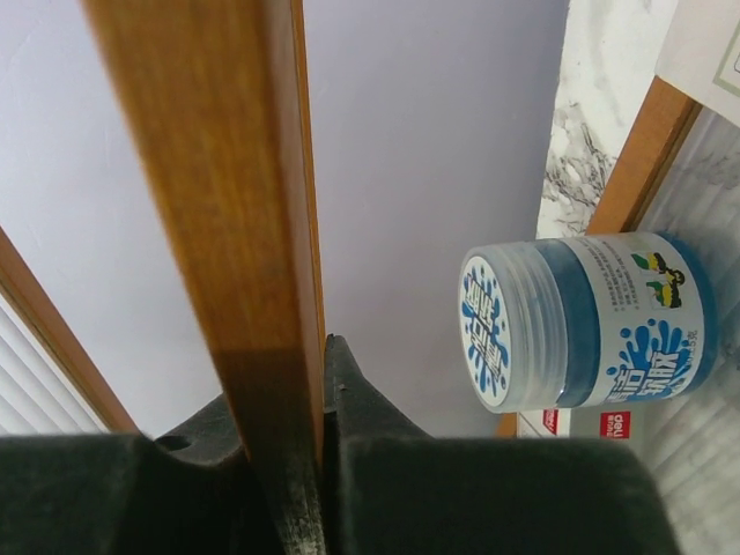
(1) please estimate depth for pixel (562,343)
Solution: 6.6in
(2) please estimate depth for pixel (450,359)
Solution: 18.4in
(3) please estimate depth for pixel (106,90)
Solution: 13.4in
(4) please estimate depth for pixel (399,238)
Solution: 16.1in
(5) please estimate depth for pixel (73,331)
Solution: 16.6in
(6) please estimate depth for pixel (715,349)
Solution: 7.0in
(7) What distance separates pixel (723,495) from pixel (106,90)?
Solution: 16.1in
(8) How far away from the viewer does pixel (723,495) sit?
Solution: 7.7in
